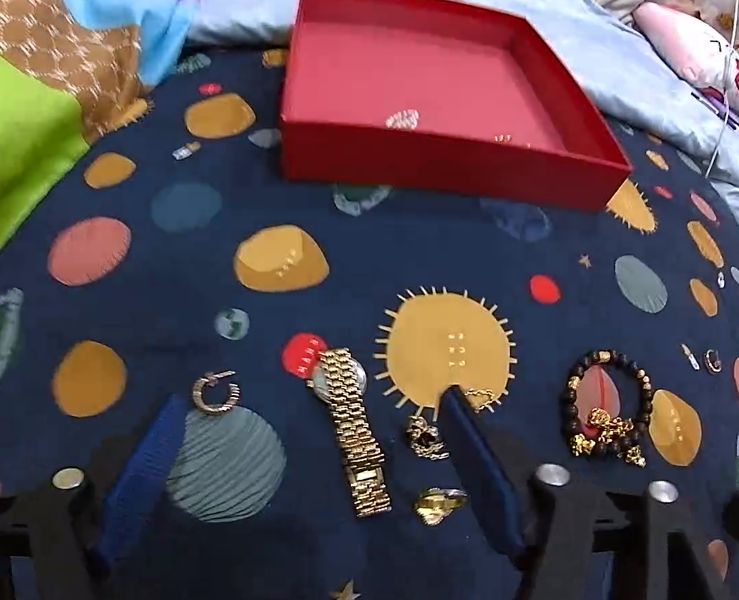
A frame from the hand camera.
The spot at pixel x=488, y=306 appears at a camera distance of 20.8 centimeters.
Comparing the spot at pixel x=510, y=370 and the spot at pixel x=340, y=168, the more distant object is the spot at pixel x=340, y=168.
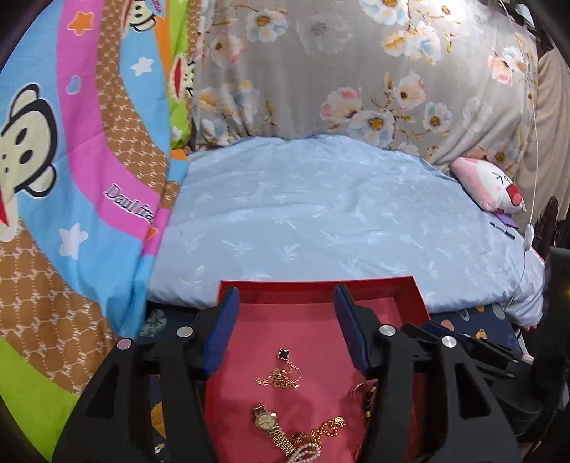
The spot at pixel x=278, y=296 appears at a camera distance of 25.1 centimeters.
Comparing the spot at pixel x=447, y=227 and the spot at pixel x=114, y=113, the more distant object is the spot at pixel x=447, y=227.
